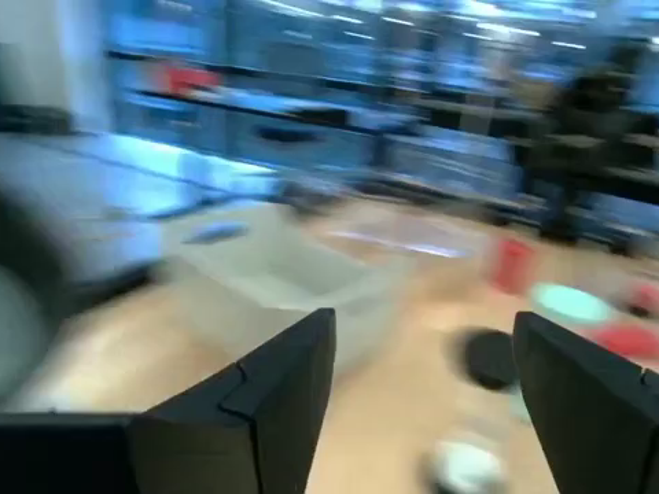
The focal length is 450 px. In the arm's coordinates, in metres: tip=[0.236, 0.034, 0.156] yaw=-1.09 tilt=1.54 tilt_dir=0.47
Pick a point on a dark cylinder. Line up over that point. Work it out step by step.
Dark cylinder: at (490, 360)
Going straight down, the gripper lands: below the image
Gap right in the image ~ 0.110 m
Gap up in the image ~ 0.236 m
Image right, in the arm's axes = (cos(yaw), sin(yaw)) = (cos(-1.09), sin(-1.09)) = (0.462, -0.887)
Image up, in the arm's axes = (-sin(yaw), cos(yaw)) = (0.887, 0.462)
Move = gap right * image right + gap up * image up = 0.110 * (0.462, -0.887) + 0.236 * (0.887, 0.462) = (0.260, 0.011) m
Target = tip + move = (0.236, 0.034) + (0.260, 0.011) = (0.496, 0.045) m
Distance to move = sqrt(0.260**2 + 0.011**2) = 0.260 m
Lined up before moving (within 0.02 m)? 0.260 >= 0.02, so no
